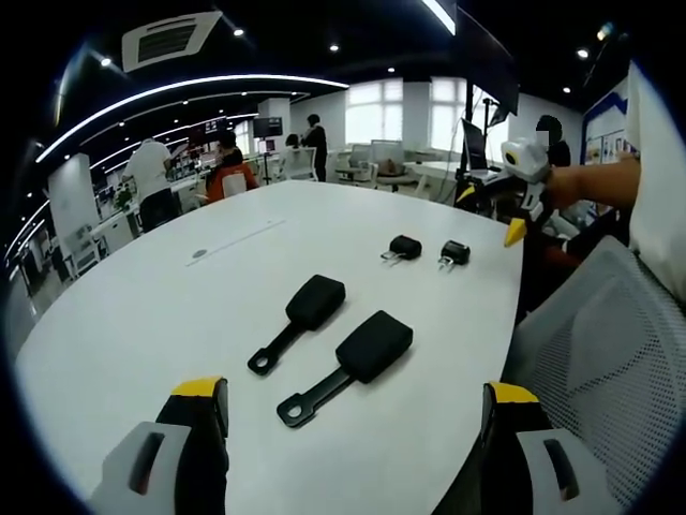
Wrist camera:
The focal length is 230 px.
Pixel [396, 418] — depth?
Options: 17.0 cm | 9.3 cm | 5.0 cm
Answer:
17.0 cm
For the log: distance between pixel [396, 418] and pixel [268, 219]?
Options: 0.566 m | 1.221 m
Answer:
0.566 m
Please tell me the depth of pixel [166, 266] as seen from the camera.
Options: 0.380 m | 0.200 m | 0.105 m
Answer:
0.380 m
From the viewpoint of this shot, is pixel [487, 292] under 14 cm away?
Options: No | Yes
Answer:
No
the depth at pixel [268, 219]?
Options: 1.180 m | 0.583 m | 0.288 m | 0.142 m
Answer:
0.583 m
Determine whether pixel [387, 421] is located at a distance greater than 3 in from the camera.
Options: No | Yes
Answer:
Yes
